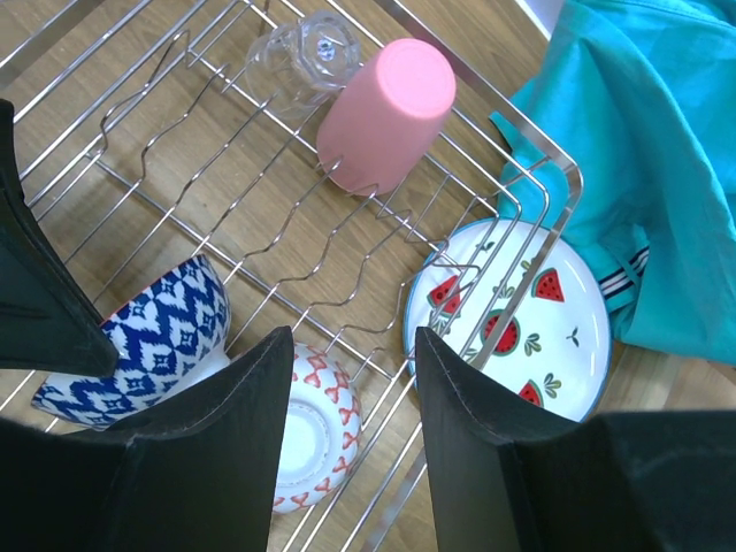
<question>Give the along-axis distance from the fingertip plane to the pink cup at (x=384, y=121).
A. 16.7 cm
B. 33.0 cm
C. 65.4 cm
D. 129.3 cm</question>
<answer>A. 16.7 cm</answer>
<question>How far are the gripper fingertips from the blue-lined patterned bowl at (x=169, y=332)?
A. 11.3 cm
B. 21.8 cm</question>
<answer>A. 11.3 cm</answer>
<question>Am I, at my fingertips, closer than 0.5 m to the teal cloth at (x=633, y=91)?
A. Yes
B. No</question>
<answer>A. Yes</answer>
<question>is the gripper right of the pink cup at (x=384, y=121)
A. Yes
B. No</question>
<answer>B. No</answer>
